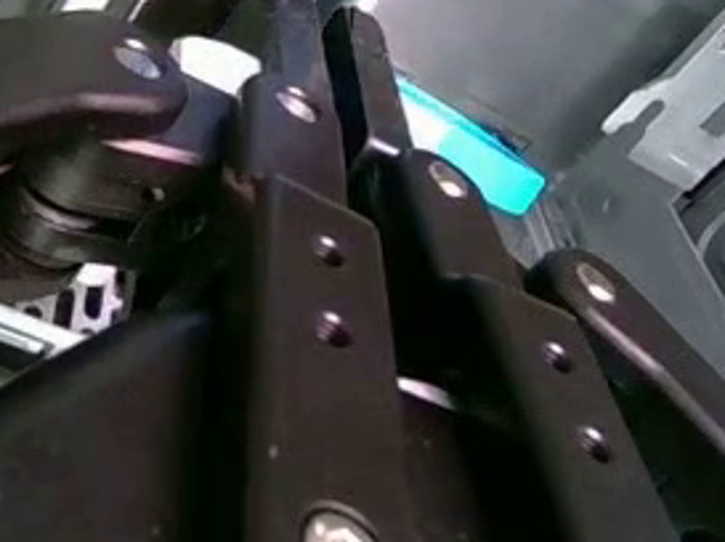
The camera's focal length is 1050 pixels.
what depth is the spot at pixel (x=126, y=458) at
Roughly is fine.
8 cm
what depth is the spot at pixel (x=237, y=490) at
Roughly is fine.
7 cm
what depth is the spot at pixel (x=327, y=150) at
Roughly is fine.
12 cm
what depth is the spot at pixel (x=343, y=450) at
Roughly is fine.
8 cm
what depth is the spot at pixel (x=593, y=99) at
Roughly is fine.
36 cm
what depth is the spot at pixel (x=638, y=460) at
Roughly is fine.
9 cm
